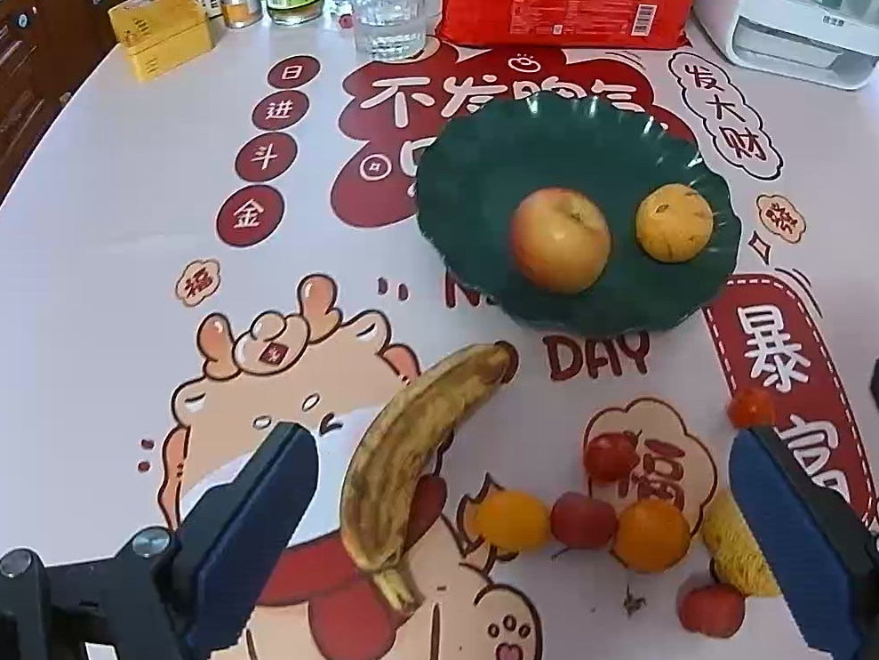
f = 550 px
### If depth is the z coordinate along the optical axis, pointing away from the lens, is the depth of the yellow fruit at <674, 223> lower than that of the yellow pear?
No.

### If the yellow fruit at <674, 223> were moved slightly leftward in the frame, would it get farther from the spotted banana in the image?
No.

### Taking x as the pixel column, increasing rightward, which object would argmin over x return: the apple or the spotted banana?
The spotted banana.

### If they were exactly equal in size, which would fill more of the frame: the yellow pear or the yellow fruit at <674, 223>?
The yellow pear.

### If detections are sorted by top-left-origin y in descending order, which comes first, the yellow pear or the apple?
The yellow pear.

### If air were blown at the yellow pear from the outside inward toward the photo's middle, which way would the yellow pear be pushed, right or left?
Left.

